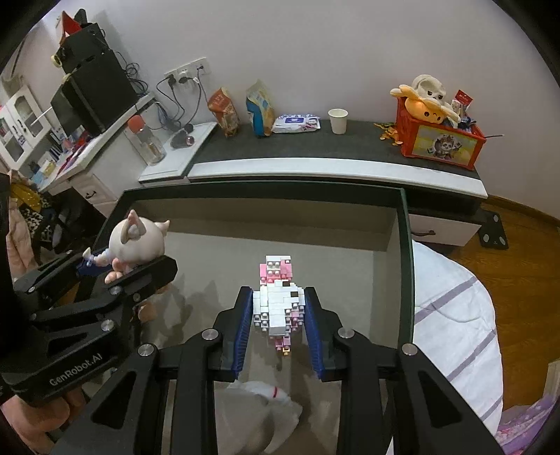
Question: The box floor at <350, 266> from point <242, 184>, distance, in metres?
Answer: About 0.108 m.

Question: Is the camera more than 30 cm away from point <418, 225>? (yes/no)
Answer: Yes.

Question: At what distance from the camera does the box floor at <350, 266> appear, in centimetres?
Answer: About 16.5 cm.

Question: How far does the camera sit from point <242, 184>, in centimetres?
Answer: About 16.5 cm.

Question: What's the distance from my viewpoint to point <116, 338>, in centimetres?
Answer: About 6.7 cm.

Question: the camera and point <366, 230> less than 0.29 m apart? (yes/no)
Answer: Yes.

